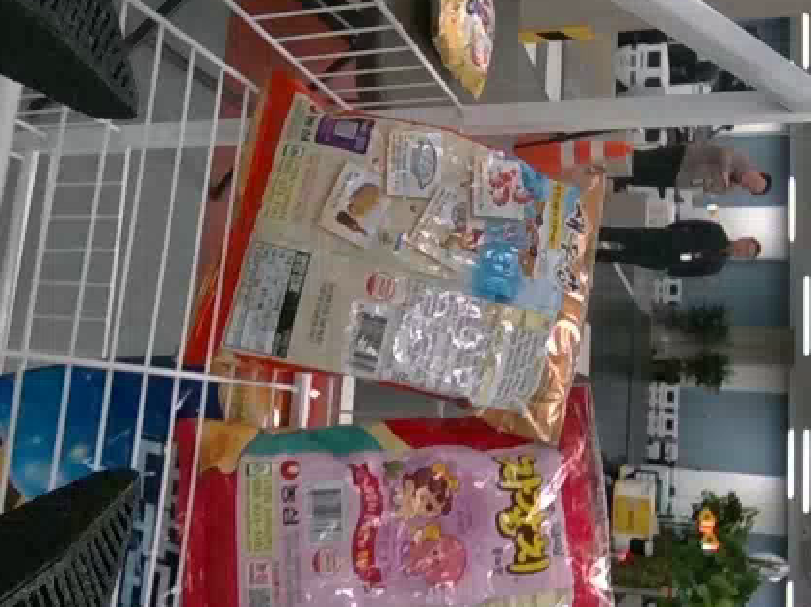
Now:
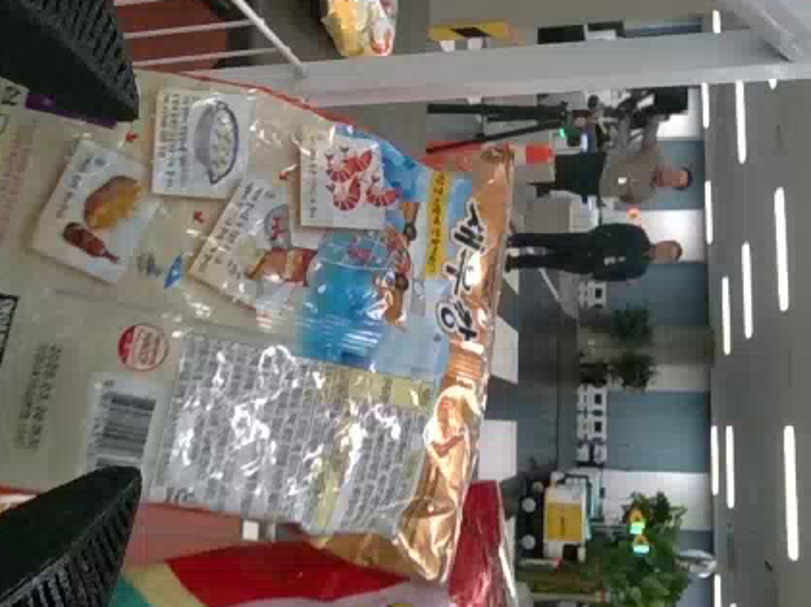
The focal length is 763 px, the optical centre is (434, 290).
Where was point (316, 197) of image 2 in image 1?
[482, 198]
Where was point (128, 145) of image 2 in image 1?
[372, 165]
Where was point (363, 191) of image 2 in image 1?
[510, 194]
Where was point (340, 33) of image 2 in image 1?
[446, 50]
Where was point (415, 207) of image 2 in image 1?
[542, 204]
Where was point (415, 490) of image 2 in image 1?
[538, 383]
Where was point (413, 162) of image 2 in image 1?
[540, 175]
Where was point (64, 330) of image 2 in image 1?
[337, 274]
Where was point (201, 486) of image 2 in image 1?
[412, 371]
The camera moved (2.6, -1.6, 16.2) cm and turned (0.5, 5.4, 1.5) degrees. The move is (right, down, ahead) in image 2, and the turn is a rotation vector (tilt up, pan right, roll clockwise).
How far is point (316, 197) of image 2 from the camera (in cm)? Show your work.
Same point in image 1: (482, 198)
Lens distortion: small
Corrected for the turn = (482, 198) rotated by (-0.5, -5.4, -1.5) degrees = (408, 205)
Shift in x = 408 - 316 = 92 px
Pixels from centre = 408 - 434 = -26 px
Depth = (focal length * move right - pixels from centre * move ahead) / shift = (763 * 2.6 - (-26) * 16.2) / 92 = (1983.8 - (-421.2)) / 92 = 2405 / 92 = 26.1 cm
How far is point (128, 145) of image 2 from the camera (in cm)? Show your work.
Same point in image 1: (372, 165)
Lens distortion: small
Corrected for the turn = (372, 165) rotated by (-0.5, -5.4, -1.5) degrees = (296, 173)
Shift in x = 296 - 128 = 168 px
Pixels from centre = 296 - 434 = -138 px
Depth = (focal length * move right - pixels from centre * move ahead) / shift = (763 * 2.6 - (-138) * 16.2) / 168 = (1983.8 - (-2235.6)) / 168 = 4219.4 / 168 = 25.1 cm
